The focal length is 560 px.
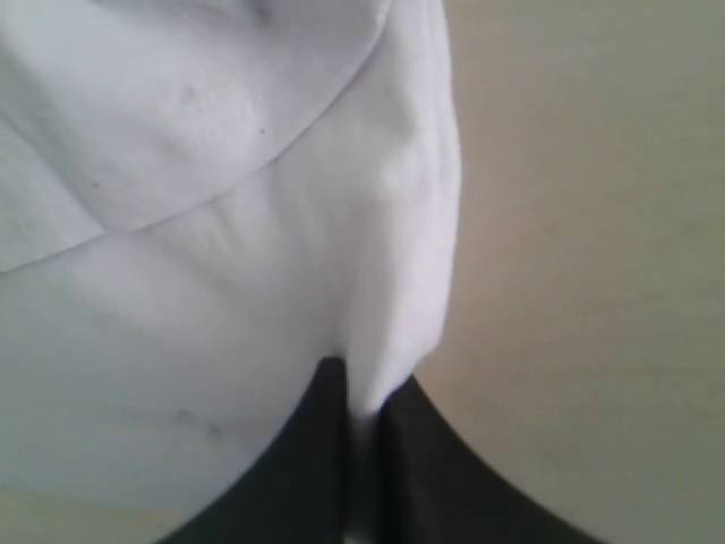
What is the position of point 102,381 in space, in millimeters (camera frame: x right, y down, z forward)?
(-75, 38, 163)

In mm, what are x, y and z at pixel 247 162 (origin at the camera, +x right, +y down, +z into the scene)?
(-27, -21, 134)

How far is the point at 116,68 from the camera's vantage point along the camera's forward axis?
0.437ft

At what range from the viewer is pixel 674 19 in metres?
0.100

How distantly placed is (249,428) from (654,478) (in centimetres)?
9.6

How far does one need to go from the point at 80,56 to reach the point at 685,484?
0.532 feet

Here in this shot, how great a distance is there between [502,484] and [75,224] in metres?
0.130

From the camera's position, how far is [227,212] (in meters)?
0.138

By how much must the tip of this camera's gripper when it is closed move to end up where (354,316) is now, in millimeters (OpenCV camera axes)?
(-3, -18, 9)

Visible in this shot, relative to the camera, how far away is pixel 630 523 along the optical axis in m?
0.119

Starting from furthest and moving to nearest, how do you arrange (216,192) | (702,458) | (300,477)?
(216,192) → (702,458) → (300,477)

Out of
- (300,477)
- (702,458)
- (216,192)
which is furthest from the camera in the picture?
(216,192)

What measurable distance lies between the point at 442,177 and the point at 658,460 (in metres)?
0.073

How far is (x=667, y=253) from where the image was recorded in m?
0.107

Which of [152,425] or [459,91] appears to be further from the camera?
[152,425]

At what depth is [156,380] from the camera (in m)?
0.158

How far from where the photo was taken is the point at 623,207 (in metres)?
0.109

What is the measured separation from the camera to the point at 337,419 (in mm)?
89

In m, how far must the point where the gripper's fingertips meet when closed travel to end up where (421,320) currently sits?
0.022

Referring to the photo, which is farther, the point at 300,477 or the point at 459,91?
the point at 459,91

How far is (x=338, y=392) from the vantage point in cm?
9.9

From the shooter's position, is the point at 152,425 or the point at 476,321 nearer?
the point at 476,321

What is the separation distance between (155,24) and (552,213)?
0.099m

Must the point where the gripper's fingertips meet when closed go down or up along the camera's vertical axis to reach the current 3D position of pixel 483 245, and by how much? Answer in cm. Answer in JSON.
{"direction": "up", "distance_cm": 3.4}

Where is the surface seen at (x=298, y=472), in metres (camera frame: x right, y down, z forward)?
(-0.008, 0.030, 0.076)

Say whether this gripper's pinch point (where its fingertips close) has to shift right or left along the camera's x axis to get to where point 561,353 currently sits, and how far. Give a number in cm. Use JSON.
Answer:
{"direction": "right", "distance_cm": 4.1}
